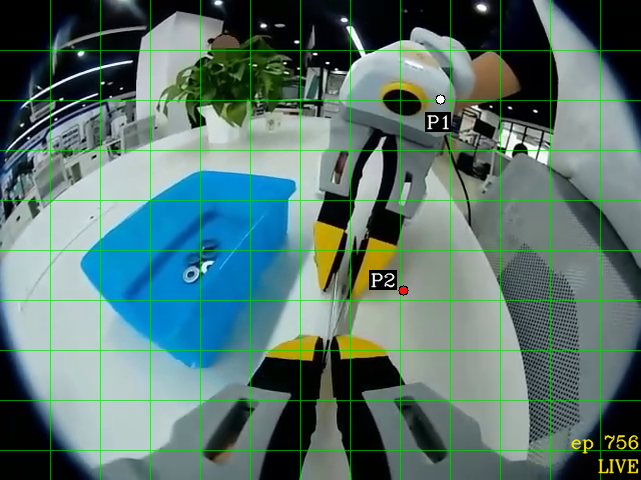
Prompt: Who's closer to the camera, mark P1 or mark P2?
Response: The nearer one is mark P1.

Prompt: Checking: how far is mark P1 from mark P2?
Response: Approximately 145 millimeters.

